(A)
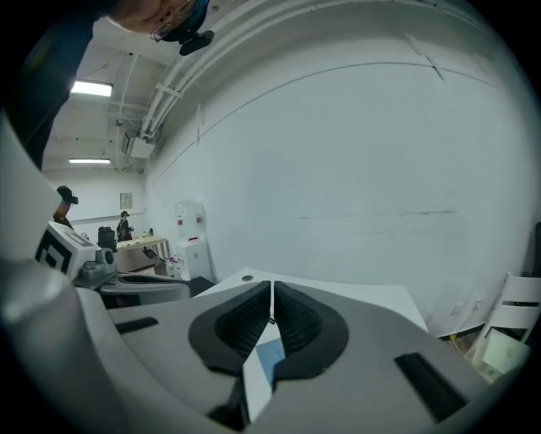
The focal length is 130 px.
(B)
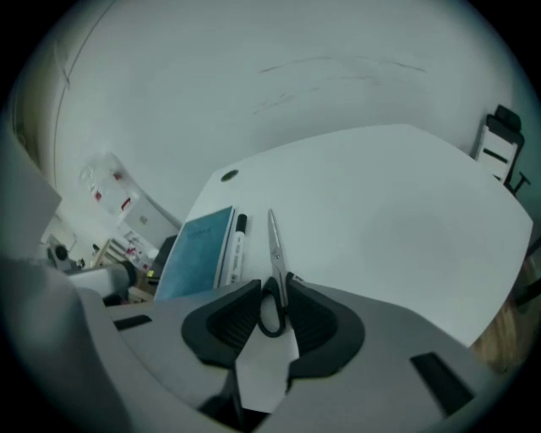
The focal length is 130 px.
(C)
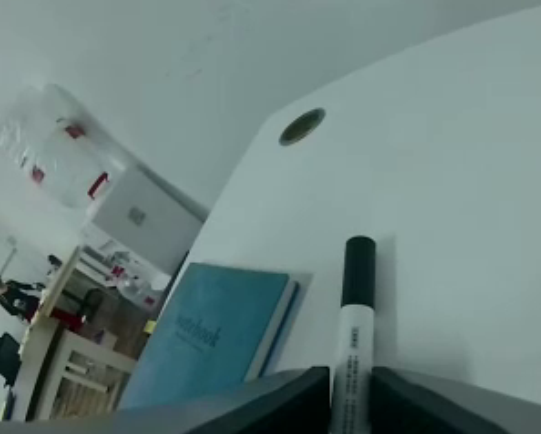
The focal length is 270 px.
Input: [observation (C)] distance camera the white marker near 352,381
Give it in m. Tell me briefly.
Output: Approximately 0.102 m.
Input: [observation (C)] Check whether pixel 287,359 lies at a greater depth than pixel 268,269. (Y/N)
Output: N
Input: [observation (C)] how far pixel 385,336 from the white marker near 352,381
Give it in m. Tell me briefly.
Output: It's about 0.025 m.
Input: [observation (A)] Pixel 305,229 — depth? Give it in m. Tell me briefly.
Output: About 0.823 m.
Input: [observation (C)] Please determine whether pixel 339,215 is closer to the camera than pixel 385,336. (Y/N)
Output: N
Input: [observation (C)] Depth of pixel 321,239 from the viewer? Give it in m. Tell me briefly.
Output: About 0.182 m from the camera.
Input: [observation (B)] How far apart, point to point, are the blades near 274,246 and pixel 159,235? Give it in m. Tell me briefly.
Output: Estimated: 1.158 m.
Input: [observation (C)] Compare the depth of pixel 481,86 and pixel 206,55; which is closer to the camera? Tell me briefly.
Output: Pixel 481,86 is nearer.
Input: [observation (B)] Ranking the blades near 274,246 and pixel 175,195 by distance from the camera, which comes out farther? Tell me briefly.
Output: Looks like pixel 175,195.
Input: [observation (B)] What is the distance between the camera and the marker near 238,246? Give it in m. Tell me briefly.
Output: 0.185 m, roughly.
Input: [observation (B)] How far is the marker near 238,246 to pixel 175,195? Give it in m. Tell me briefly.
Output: approx 0.936 m
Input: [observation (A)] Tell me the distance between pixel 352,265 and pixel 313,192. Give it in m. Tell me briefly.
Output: My estimate is 0.514 m.
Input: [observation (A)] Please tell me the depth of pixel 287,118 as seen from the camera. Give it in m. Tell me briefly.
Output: Approximately 0.798 m.
